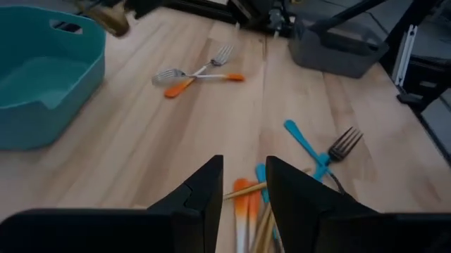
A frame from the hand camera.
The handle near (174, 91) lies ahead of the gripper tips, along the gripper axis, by 27.2 centimetres.
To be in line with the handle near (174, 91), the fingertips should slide 9.6 centimetres left.
